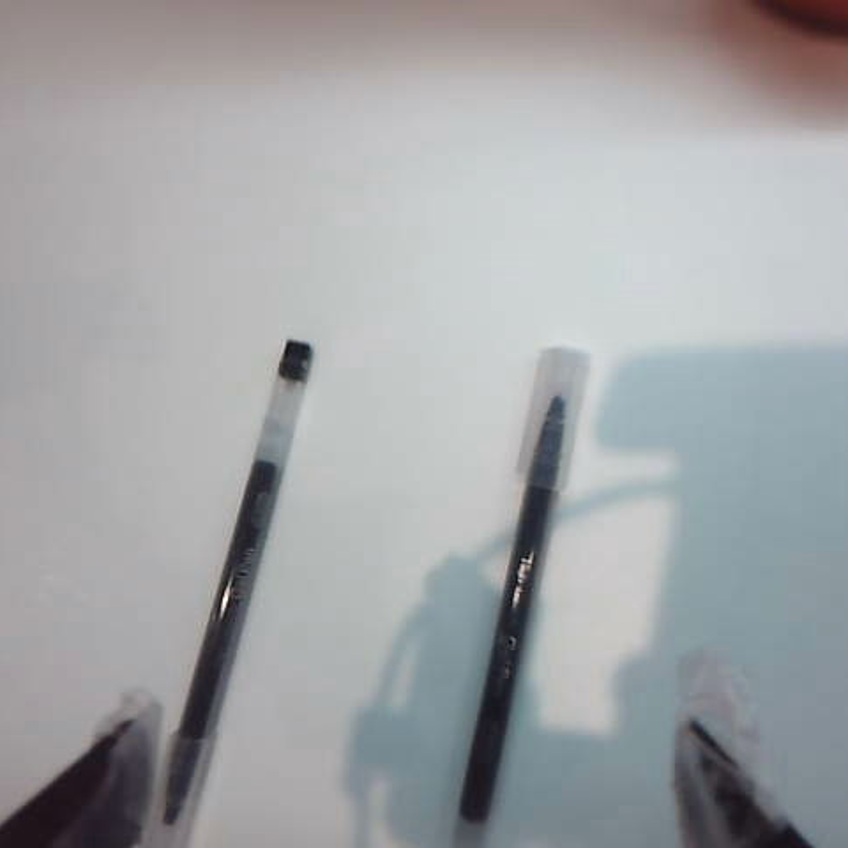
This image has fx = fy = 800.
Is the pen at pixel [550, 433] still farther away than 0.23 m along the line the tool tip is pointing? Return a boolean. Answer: False
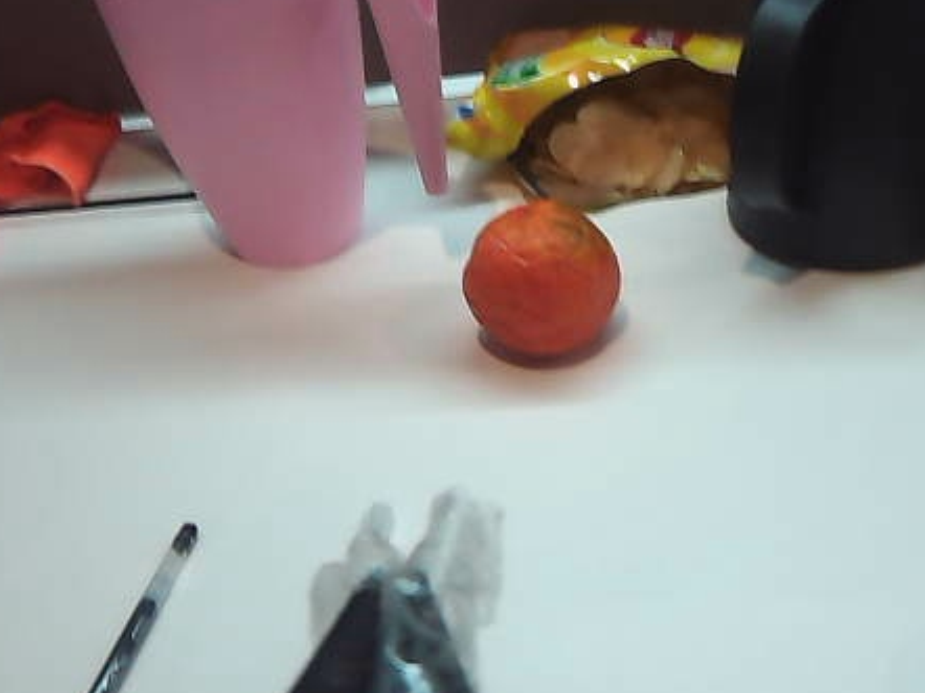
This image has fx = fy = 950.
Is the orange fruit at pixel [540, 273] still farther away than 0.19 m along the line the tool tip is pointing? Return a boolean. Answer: True
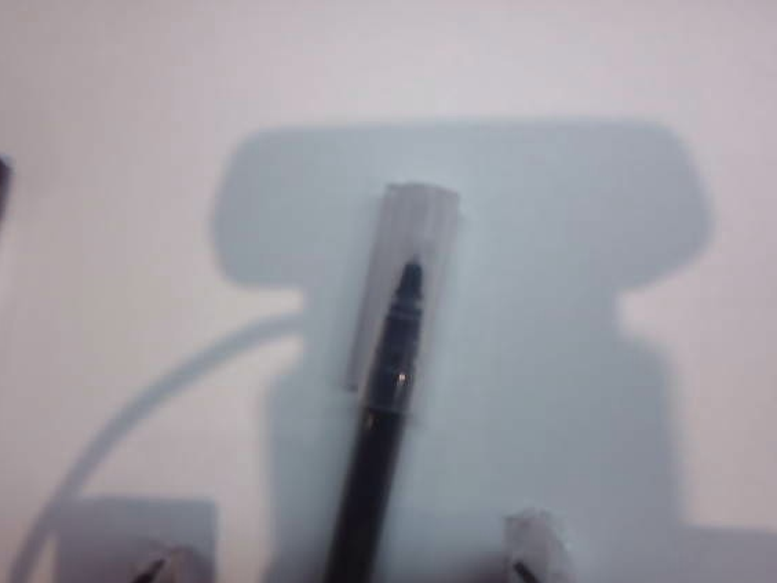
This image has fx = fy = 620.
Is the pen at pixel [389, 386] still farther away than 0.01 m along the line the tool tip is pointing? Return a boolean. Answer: True
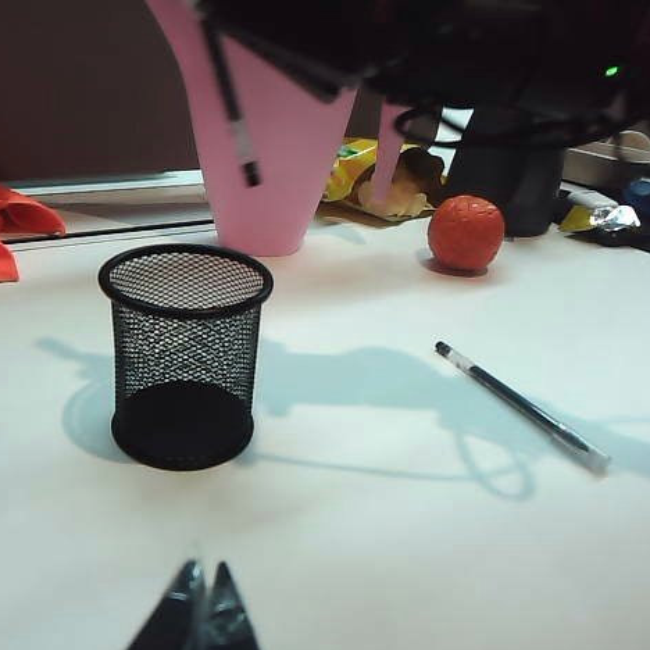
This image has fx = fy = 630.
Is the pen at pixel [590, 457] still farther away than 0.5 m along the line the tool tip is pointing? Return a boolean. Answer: False
